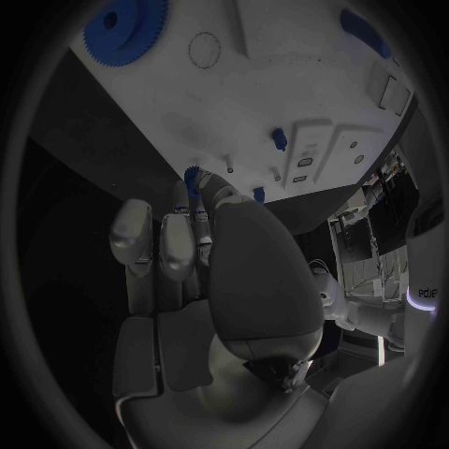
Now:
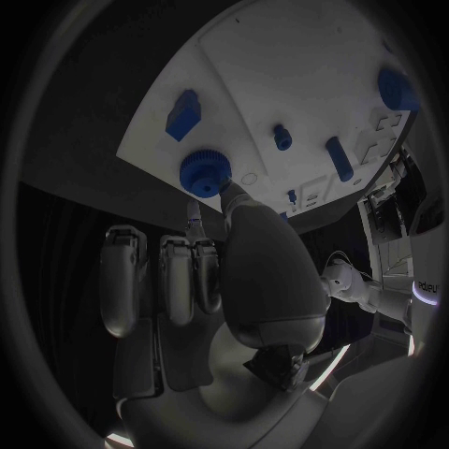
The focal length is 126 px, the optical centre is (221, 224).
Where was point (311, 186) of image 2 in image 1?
[310, 129]
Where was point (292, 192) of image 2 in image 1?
[280, 131]
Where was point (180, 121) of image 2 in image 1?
moved
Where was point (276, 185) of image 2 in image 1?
[255, 98]
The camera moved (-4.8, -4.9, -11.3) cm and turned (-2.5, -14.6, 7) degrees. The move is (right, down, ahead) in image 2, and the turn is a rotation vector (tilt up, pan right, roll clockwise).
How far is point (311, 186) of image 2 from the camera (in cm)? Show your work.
In image 1: (310, 129)
Lens distortion: too large to triangulate
Depth by eye: about 18.7 cm
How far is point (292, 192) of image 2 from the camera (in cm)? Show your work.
In image 1: (280, 131)
Lens distortion: too large to triangulate
Depth by eye: about 20.6 cm
